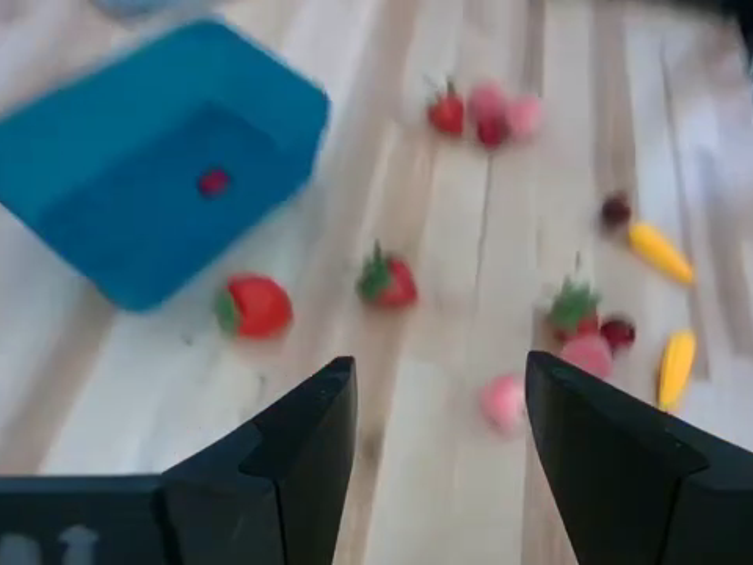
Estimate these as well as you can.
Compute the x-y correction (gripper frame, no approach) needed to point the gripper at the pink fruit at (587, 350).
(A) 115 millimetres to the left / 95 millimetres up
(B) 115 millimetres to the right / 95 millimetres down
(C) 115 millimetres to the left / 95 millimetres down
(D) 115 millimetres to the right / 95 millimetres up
B
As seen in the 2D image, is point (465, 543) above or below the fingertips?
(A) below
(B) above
A
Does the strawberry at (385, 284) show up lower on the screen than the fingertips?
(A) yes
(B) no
B
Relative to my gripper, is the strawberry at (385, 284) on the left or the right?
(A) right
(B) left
B
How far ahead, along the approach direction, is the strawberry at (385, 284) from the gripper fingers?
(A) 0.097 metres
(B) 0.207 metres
B
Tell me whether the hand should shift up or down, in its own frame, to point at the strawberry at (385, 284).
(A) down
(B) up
A
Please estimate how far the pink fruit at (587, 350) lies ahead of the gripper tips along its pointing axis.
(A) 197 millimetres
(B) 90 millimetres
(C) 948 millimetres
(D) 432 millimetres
A
